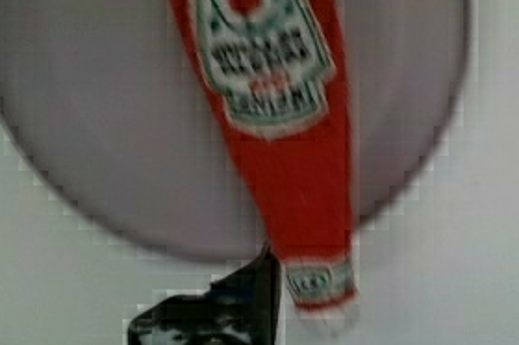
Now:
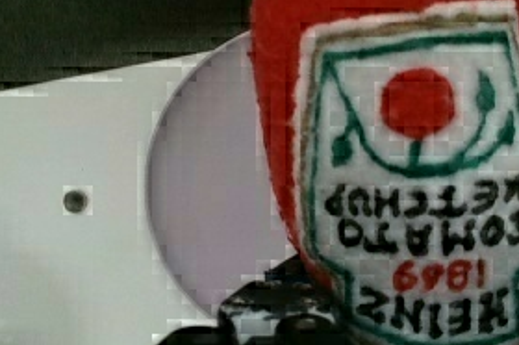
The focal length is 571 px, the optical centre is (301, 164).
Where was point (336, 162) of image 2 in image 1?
moved
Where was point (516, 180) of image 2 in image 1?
moved
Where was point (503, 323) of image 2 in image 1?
moved
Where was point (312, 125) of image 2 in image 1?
moved
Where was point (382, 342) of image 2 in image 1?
moved
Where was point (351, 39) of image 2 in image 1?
moved
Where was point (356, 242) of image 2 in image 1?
moved
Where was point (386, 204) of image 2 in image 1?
moved
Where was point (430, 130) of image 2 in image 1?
moved
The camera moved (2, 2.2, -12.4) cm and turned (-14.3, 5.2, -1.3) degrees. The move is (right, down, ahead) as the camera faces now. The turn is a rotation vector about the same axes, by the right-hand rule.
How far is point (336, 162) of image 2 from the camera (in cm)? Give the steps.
Same point in image 1: it moved, so can't triangulate
Estimated depth ≈ 12.1 cm
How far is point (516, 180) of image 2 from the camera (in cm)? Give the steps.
Same point in image 1: it moved, so can't triangulate
Estimated depth ≈ 12.1 cm
